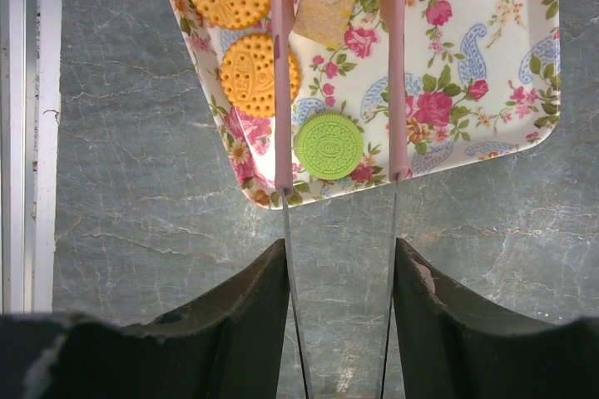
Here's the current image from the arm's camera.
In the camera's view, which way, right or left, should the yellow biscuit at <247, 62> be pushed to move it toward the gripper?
right
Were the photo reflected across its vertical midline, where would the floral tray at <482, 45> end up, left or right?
left
